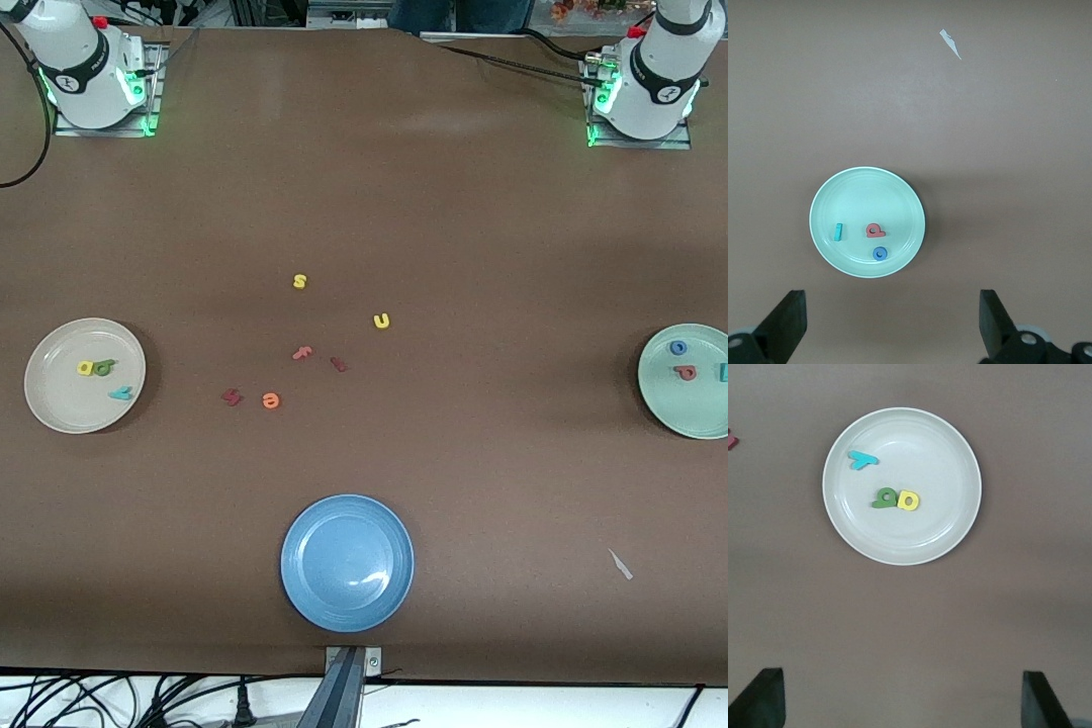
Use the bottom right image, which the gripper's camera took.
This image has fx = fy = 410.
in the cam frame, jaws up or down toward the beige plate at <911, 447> up
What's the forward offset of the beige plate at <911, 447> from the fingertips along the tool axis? 37.1 centimetres
